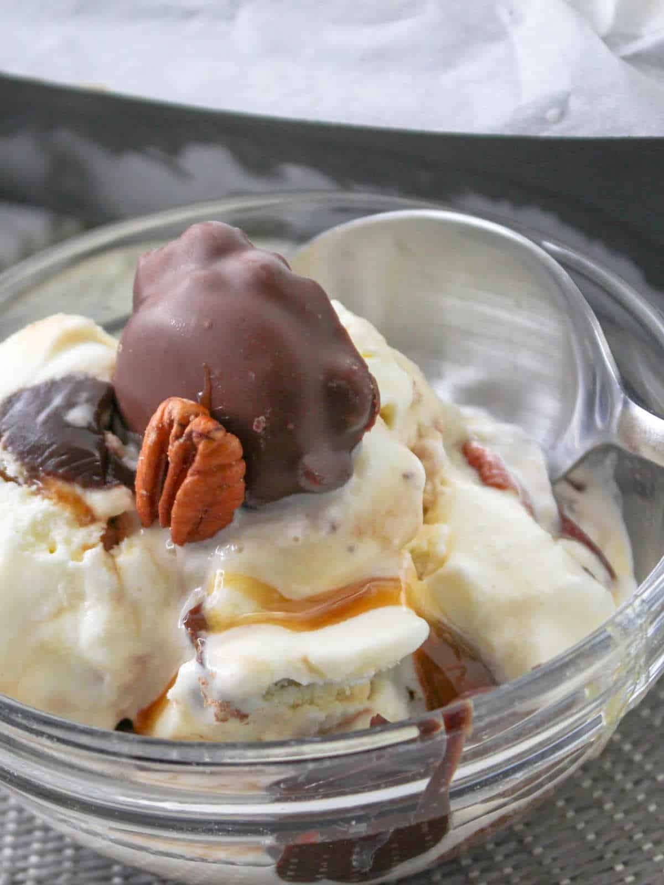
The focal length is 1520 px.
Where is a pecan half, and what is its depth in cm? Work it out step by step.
Location: (188, 473)
Endpoints: (177, 396), (195, 540)
Apparent size = √((195 - 177)² + (540 - 396)²) = 145 px
Real size ≈ 2.5 cm
Depth = focal length · real size / apparent size = 1520 · 2.5 / 145 = 26.2 cm
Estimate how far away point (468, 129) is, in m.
0.38
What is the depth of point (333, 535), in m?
0.27
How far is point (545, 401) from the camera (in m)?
0.35
